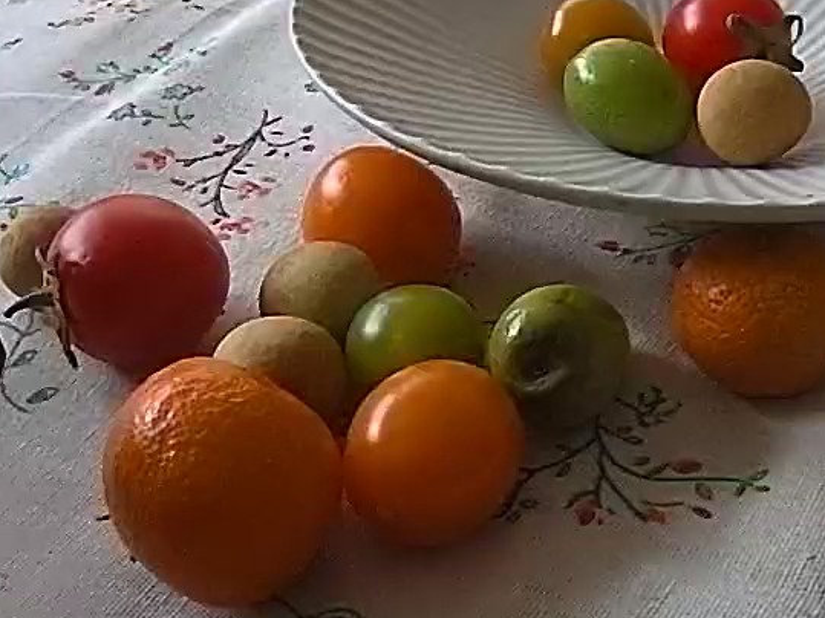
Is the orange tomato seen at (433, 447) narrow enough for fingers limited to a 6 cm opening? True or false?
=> true
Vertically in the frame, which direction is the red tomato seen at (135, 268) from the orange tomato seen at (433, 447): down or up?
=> up
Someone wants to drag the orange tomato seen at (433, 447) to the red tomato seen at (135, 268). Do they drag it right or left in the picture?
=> left
